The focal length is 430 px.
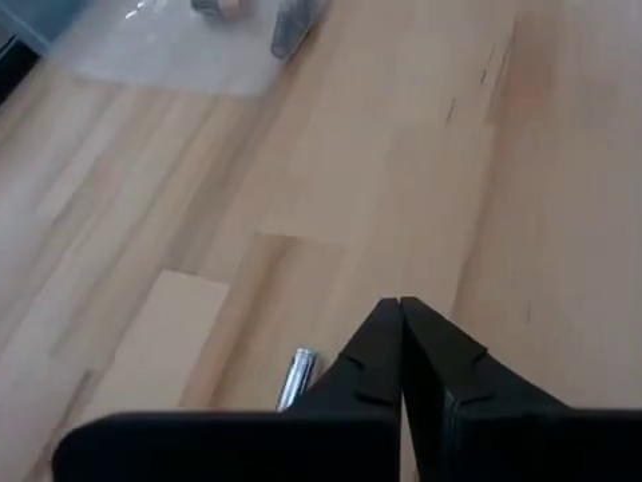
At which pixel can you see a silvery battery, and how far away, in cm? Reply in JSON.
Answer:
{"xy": [294, 378], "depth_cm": 16.1}

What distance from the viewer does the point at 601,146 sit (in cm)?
16.5

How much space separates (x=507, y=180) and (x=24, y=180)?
0.304 m

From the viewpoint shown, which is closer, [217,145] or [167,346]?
[167,346]

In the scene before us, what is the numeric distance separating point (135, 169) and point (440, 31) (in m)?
0.193

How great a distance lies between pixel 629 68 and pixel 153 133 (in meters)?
0.260

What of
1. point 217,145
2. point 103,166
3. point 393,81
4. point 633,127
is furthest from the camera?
point 103,166

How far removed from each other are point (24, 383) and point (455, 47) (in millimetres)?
267

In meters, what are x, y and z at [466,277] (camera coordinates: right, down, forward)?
(0.054, 0.014, 0.158)

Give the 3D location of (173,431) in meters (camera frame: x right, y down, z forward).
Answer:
(-0.012, 0.015, 0.035)

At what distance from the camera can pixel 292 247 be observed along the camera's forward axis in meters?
0.194

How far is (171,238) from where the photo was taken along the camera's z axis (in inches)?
8.82

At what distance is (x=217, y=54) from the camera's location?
30.2cm

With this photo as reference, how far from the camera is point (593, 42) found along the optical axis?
0.194m

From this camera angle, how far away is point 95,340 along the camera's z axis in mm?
207

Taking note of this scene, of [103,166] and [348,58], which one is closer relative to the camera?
[348,58]

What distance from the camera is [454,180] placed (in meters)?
0.182

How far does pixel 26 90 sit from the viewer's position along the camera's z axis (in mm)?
374
